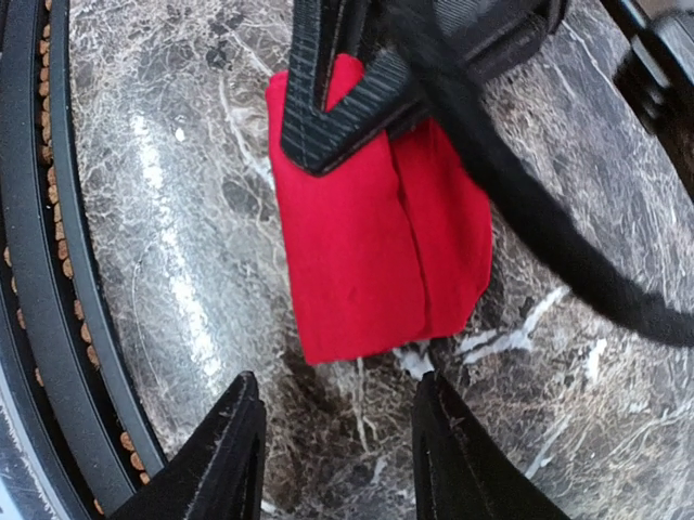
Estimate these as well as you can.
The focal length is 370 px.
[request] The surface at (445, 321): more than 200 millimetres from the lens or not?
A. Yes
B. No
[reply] B.
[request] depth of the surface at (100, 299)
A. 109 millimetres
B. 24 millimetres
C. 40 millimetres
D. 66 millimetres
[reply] A.
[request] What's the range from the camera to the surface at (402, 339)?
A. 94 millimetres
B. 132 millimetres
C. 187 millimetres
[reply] A.
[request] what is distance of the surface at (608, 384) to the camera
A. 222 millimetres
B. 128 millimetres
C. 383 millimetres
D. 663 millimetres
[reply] B.
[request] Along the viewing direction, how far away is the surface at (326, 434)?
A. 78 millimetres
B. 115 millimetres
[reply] B.
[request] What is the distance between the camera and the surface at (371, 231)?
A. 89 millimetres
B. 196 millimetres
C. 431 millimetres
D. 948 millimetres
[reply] A.
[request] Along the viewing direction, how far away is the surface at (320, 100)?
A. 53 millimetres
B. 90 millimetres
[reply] B.
